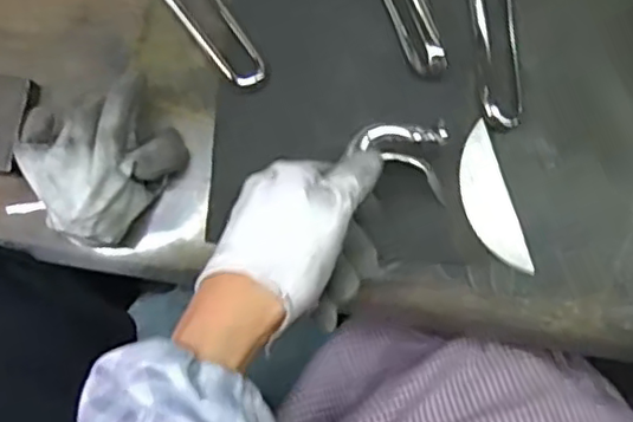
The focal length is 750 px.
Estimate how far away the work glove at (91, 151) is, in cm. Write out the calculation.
Edges: (40, 103), (116, 246)
Physical span ≈ 9.8 cm
Span in the image = √((116 − 40)² + (246 − 103)²) = 162 px
Depth = focal length × physical span ÷ span in the image = 750 × 9.8 ÷ 162 = 45.4 cm
